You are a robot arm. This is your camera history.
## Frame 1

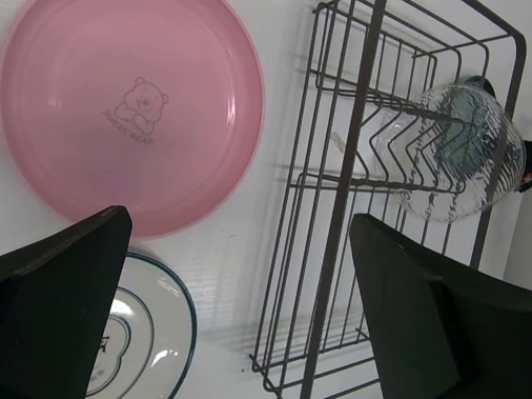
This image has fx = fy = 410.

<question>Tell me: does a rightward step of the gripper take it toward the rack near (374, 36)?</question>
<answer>yes</answer>
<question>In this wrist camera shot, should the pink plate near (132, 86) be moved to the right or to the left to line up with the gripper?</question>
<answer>right</answer>
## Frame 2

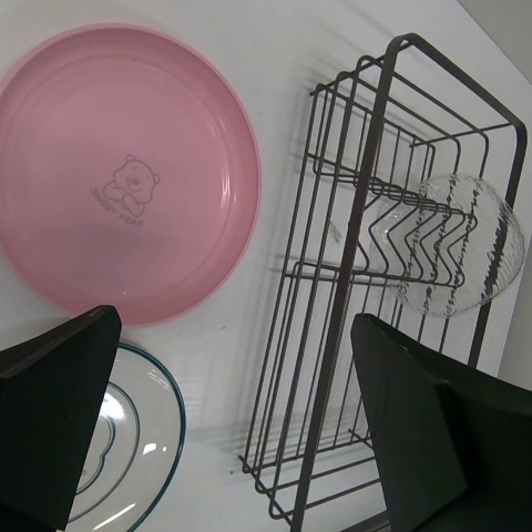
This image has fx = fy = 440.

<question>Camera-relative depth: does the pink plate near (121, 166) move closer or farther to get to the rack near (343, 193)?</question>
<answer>farther</answer>
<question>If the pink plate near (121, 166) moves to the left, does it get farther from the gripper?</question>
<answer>yes</answer>
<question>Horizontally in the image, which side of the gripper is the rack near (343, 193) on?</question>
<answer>right</answer>
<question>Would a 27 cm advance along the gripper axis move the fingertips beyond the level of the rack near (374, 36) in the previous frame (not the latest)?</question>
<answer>yes</answer>
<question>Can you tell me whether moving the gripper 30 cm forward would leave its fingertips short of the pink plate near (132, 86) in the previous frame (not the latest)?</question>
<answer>no</answer>
